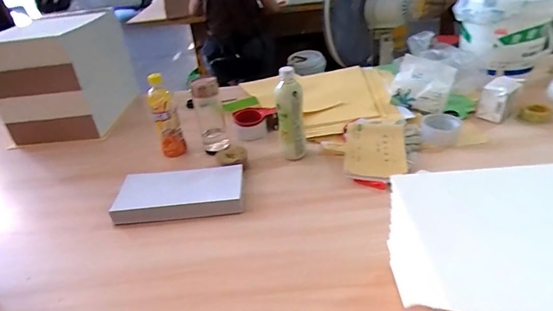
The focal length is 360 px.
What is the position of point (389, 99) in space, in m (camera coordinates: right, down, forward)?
(0.325, -0.160, 1.038)

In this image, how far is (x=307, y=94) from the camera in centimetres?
109.7

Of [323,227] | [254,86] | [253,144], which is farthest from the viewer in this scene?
[254,86]

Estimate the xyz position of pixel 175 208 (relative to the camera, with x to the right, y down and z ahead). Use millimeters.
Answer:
(-204, 107, 733)

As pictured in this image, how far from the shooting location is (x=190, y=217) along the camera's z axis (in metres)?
0.721

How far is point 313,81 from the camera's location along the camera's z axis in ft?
3.871

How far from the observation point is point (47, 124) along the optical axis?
105.1cm

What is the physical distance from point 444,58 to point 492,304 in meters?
0.789

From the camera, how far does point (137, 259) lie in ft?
2.100

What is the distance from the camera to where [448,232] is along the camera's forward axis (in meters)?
0.472

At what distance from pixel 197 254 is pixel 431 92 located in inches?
27.55

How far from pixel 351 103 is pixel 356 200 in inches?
15.59

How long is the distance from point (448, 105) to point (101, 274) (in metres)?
0.929

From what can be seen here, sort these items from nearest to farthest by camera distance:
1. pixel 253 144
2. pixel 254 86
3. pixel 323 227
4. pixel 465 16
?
1. pixel 323 227
2. pixel 253 144
3. pixel 465 16
4. pixel 254 86

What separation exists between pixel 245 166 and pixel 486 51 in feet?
2.598

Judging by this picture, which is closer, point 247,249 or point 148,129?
point 247,249

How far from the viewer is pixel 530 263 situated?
42.0 centimetres

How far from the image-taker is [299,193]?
778 mm

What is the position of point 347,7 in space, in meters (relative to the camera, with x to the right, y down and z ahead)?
(0.285, -0.593, 1.451)

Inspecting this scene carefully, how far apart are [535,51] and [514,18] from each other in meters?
0.137

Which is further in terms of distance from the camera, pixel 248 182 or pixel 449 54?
pixel 449 54

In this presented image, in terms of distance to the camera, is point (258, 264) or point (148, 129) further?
point (148, 129)

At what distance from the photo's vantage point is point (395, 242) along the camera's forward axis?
53.2 centimetres
